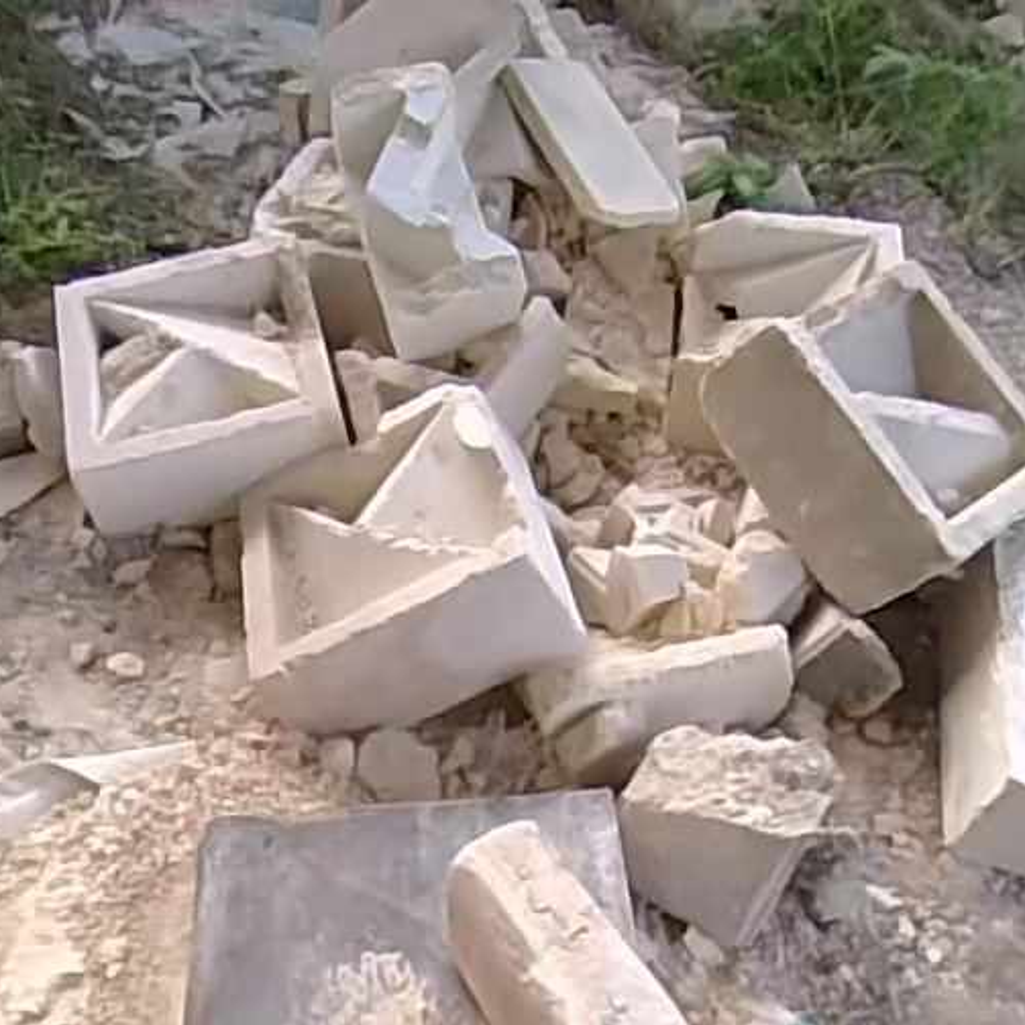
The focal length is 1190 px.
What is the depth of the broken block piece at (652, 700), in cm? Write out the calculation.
Edges: (544, 737), (789, 643)
Physical size ≈ 17.2 cm
Apparent size = √((789 − 544)² + (737 − 643)²) = 262 px
Distance = focal length × physical size ÷ apparent size = 1190 × 17.2 ÷ 262 = 78.1 cm
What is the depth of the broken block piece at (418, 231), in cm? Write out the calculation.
Edges: (383, 68), (468, 343)
Physical size ≈ 22.9 cm
Apparent size = √((468 − 383)² + (343 − 68)²) = 288 px
Distance = focal length × physical size ÷ apparent size = 1190 × 22.9 ÷ 288 = 94.6 cm
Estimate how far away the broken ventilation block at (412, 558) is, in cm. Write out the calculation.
Edges: (246, 663), (551, 529)
Physical size ≈ 23.3 cm
Apparent size = √((551 − 246)² + (663 − 529)²) = 333 px
Distance = focal length × physical size ÷ apparent size = 1190 × 23.3 ÷ 333 = 83.3 cm
